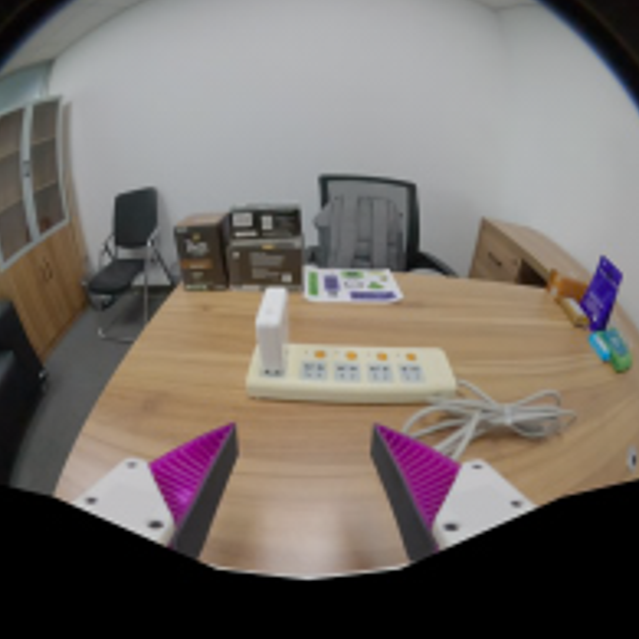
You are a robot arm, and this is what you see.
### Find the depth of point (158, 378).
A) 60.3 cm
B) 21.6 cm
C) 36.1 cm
C

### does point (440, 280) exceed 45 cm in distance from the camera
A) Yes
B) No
A

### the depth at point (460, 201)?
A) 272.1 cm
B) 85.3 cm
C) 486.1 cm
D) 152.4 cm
D

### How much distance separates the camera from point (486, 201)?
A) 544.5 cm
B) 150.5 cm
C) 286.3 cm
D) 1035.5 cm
B

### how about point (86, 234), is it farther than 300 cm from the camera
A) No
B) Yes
A

